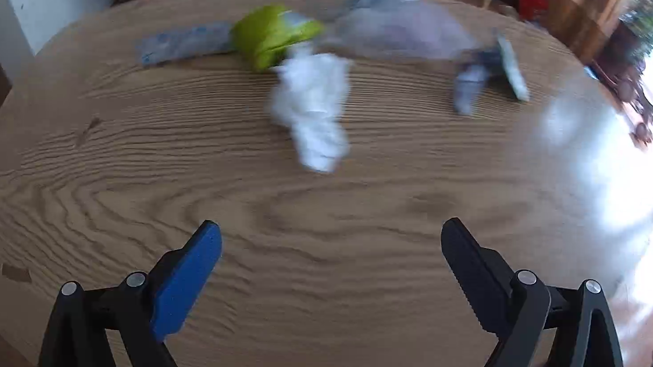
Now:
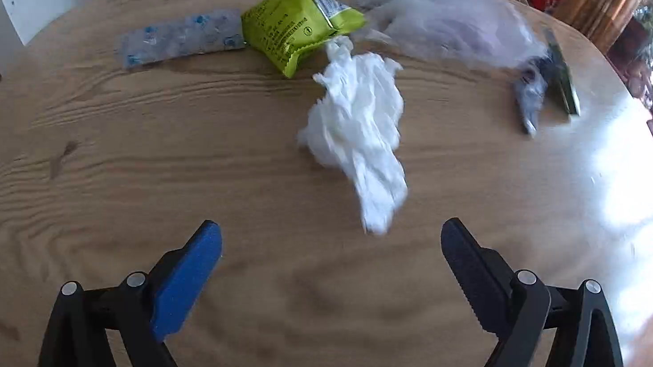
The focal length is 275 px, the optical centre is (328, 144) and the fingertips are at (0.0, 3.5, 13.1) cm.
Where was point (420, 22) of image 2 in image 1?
[369, 28]
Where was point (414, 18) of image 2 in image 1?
[364, 25]
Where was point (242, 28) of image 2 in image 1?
[233, 36]
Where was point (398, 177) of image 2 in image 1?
[341, 139]
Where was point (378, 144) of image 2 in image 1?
[324, 115]
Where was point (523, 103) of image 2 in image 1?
[456, 88]
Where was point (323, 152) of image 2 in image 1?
[281, 117]
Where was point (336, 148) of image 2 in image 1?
[290, 117]
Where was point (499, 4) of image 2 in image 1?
[441, 9]
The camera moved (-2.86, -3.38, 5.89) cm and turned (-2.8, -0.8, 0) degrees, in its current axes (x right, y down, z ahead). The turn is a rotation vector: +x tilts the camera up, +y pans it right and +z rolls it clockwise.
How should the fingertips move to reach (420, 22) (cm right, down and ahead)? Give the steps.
In image 1: (369, 28)
Lens distortion: too large to triangulate
Depth by eye ≈ 19.9 cm
Right of the camera ≈ 7.5 cm
Down from the camera ≈ -10.0 cm
Offset = (right, down, depth) - fingertips = (7.5, -10.0, 19.9) - (0.0, 3.5, 13.1) = (7.5, -13.5, 6.8) cm
Between the fingers? no
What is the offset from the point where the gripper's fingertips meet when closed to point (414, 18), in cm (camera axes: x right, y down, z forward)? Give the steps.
In image 1: (364, 25)
Lens distortion: too large to triangulate
Depth by eye ≈ 20.1 cm
Right of the camera ≈ 7.1 cm
Down from the camera ≈ -10.4 cm
Offset = (right, down, depth) - fingertips = (7.1, -10.4, 20.1) - (0.0, 3.5, 13.1) = (7.1, -13.9, 7.0) cm
Between the fingers? no
